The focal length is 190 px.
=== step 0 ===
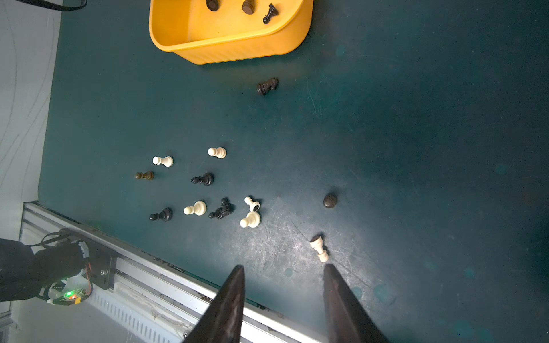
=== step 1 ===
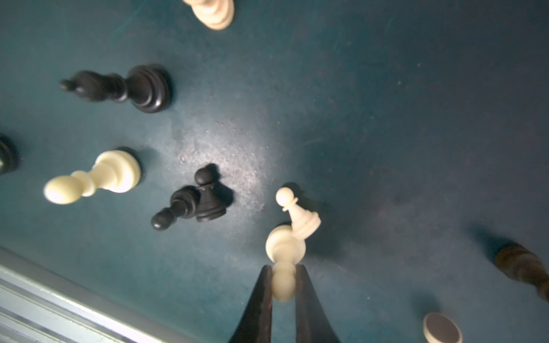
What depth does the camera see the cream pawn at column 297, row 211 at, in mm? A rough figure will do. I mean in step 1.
Around 96mm
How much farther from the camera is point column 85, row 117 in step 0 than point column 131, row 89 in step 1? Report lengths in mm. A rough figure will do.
377mm
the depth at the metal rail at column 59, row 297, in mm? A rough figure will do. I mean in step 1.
Around 141mm
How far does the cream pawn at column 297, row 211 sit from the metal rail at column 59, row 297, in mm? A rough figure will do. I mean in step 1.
Around 187mm
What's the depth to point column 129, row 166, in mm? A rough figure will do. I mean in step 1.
Around 101mm
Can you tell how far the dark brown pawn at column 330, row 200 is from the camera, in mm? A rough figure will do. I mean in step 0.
Around 232mm
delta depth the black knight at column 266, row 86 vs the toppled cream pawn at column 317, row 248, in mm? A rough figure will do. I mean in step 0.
Around 40mm
